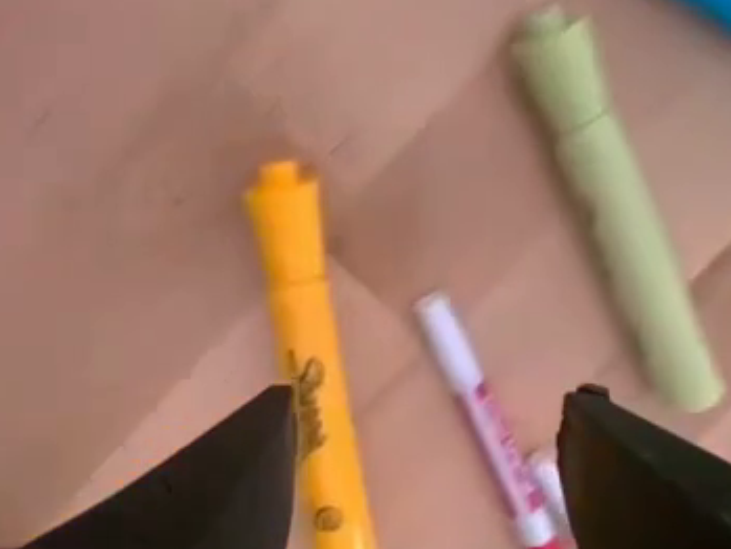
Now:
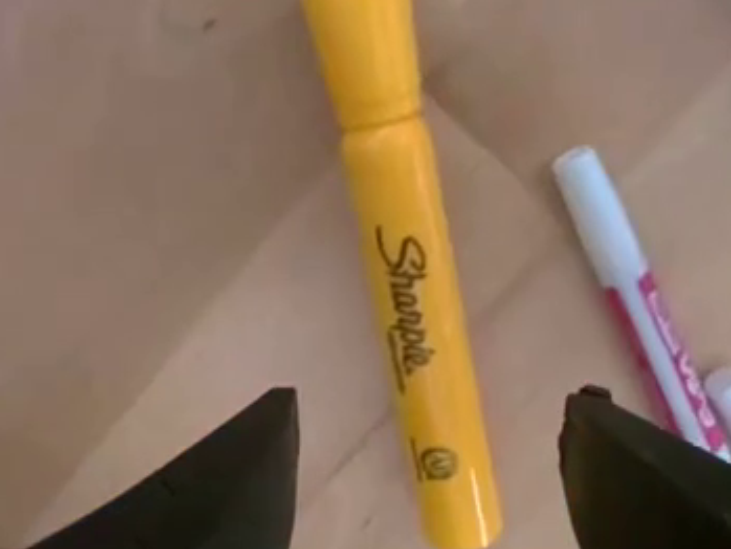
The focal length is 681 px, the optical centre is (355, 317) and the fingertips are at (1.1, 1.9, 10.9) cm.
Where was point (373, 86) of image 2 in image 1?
[293, 258]
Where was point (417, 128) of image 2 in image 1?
[323, 284]
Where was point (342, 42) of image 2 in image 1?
[272, 228]
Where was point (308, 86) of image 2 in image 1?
[246, 250]
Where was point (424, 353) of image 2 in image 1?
[320, 437]
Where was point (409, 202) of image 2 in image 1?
[314, 334]
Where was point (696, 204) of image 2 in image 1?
[516, 336]
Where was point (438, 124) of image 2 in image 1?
[337, 276]
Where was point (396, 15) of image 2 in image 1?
[310, 213]
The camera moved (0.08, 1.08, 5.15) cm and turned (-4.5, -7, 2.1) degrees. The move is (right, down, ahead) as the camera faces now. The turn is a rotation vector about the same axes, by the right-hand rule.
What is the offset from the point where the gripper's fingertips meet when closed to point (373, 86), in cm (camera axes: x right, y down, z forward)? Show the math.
In image 1: (293, 258)
Lens distortion: small
Without the rotation = (293, 258) rotated by (4.5, 7, -2.1) degrees = (373, 205)
Parallax in y = 205 − 86 = 119 px
Pixels from centre = 205 − 317 = -112 px
Depth = (focal length × move down − pixels from centre × move ahead) ÷ parallax = (681 × 1.08 − (-112) × 5.15) ÷ 119 = (735.48 − (-576.8)) ÷ 119 = 1312.28 ÷ 119 = 11.0 cm
Right of the camera = (x − centre x) × depth ÷ focal length = (373 − 355) × 11.0 ÷ 681 = 0.3 cm
Down from the camera = (y − centre y) × depth ÷ focal length = (86 − 317) × 11.0 ÷ 681 = -3.7 cm
Offset = (right, down, depth) − fingertips = (0.3, -3.7, 11.0) − (1.1, 1.9, 10.9) = (-0.8, -5.6, 0.1) cm
Would the fingertips close on that exact spot? no
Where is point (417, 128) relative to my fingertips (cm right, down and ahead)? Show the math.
In image 1: (323, 284)
Lens distortion: small
Without the rotation = (323, 284) rotated by (4.5, 7, -2.1) degrees = (404, 230)
Parallax in y = 230 − 128 = 102 px
Pixels from centre = 230 − 317 = -87 px
Depth = (focal length × move down − pixels from centre × move ahead) ÷ parallax = (681 × 1.08 − (-87) × 5.15) ÷ 102 = (735.48 − (-448.05)) ÷ 102 = 1183.53 ÷ 102 = 11.6 cm
Right of the camera = (x − centre x) × depth ÷ focal length = (417 − 355) × 11.6 ÷ 681 = 1.1 cm
Down from the camera = (y − centre y) × depth ÷ focal length = (128 − 317) × 11.6 ÷ 681 = -3.2 cm
Offset = (right, down, depth) − fingertips = (1.1, -3.2, 11.6) − (1.1, 1.9, 10.9) = (0.0, -5.1, 0.7) cm
Would the fingertips close on that exact spot? no
